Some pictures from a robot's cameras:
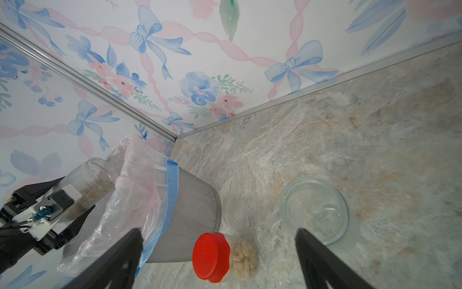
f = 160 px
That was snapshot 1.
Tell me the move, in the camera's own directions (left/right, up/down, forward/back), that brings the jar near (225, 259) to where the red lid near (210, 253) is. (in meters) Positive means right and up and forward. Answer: -0.025, 0.007, 0.005
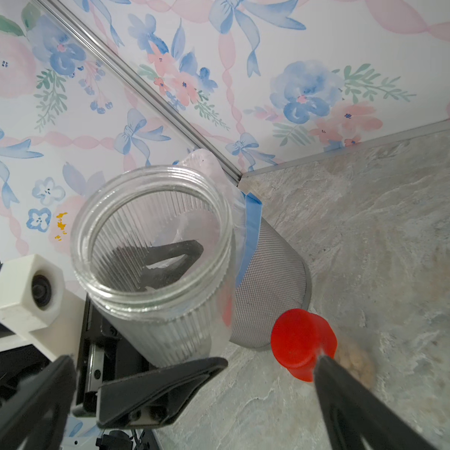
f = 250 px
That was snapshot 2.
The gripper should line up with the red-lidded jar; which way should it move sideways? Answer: right
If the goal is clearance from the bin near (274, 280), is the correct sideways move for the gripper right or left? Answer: left
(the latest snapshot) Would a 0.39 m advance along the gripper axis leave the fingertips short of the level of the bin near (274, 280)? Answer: No
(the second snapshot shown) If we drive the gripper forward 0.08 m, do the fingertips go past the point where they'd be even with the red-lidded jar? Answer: No
